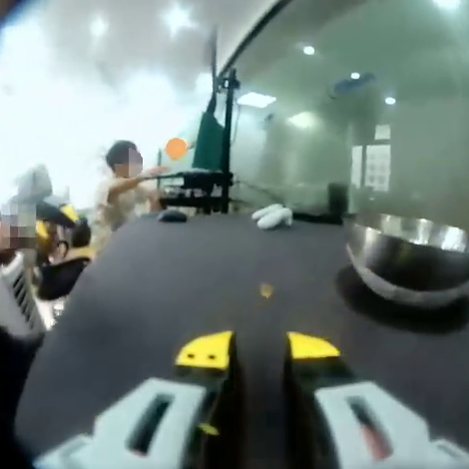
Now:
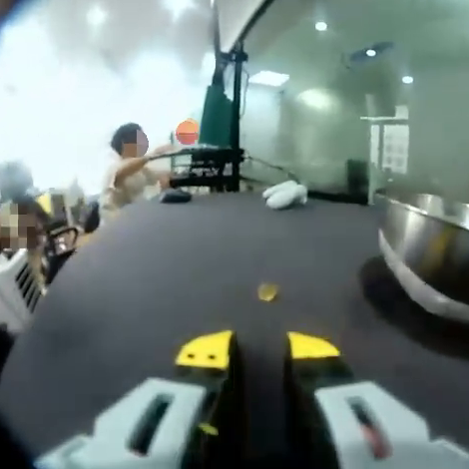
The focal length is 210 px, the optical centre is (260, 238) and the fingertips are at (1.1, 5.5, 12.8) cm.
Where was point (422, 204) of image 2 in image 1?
[381, 223]
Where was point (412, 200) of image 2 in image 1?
[375, 220]
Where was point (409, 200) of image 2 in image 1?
[373, 220]
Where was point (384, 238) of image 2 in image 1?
[350, 251]
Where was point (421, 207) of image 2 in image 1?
[379, 226]
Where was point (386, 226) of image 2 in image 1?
[351, 241]
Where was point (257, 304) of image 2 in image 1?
[254, 308]
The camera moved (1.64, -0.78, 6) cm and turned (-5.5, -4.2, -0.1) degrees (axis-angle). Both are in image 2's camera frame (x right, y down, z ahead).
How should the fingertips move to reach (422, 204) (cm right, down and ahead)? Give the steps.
Same point in image 1: (381, 223)
Lens distortion: too large to triangulate
Depth by eye ~ 19.1 cm
Right of the camera ~ 19.0 cm
Down from the camera ~ -4.0 cm
From the fingertips = (right, down, depth) - fingertips = (19.0, -4.0, 19.1) - (1.1, 5.5, 12.8) = (17.9, -9.5, 6.3) cm
If I closed now, would that point be between the fingertips? no
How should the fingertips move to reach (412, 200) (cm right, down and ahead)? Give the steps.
Same point in image 1: (375, 220)
Lens distortion: too large to triangulate
Depth by eye ~ 19.4 cm
Right of the camera ~ 17.5 cm
Down from the camera ~ -4.4 cm
From the fingertips = (right, down, depth) - fingertips = (17.5, -4.4, 19.4) - (1.1, 5.5, 12.8) = (16.4, -9.9, 6.6) cm
If I closed now, would that point be between the fingertips? no
